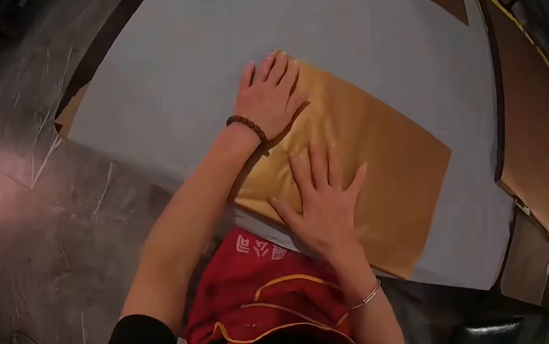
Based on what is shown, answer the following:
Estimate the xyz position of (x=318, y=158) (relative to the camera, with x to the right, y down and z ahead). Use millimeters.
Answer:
(62, -19, 359)

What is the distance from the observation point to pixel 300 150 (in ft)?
1.184

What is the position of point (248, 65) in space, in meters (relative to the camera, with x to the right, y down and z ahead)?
(-0.037, -0.166, 0.368)

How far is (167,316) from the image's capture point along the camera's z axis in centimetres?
20.3

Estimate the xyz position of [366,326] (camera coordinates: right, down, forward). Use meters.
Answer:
(0.125, 0.193, 0.267)

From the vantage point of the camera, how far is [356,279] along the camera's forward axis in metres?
0.291

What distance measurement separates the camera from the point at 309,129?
0.368m

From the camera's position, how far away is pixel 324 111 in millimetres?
374

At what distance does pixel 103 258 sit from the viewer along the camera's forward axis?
31.31 inches

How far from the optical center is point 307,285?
42.8 centimetres

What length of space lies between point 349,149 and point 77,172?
1042 mm

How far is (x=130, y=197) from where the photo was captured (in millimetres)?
824

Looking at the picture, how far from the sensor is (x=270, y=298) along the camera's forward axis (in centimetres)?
40.9
